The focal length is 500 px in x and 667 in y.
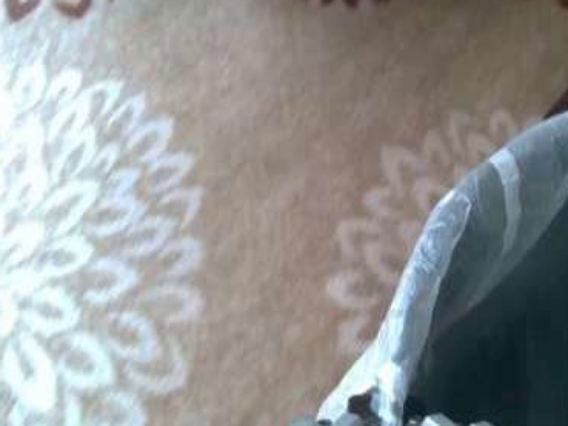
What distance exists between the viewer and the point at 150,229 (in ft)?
2.092

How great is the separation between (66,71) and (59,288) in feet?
0.885

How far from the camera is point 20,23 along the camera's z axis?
0.819 metres

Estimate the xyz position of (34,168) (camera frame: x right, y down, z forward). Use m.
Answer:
(-0.315, -0.042, 0.700)

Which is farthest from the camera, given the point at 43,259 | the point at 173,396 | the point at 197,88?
the point at 197,88

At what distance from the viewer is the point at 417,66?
728mm

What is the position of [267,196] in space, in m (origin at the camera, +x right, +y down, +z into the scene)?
(-0.018, -0.016, 0.637)

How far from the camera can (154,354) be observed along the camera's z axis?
21.89 inches

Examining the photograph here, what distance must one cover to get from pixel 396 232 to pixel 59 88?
0.497m

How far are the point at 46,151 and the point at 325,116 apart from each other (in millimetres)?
367

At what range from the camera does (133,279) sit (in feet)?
2.004

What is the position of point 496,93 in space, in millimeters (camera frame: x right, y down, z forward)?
(306, -131, 687)

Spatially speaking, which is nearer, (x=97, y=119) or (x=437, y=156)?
(x=437, y=156)

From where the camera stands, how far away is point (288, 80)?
72.8 cm

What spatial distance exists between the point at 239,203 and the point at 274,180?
0.162ft

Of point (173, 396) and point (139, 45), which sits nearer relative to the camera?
point (173, 396)

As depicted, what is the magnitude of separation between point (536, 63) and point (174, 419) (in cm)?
61.3

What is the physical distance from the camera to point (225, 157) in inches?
26.51

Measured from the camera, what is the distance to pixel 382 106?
2.287 feet

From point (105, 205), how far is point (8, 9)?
0.338 metres

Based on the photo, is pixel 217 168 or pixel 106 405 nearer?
pixel 106 405

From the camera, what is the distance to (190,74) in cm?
73.9

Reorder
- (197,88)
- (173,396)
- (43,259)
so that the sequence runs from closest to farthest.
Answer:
(173,396), (43,259), (197,88)
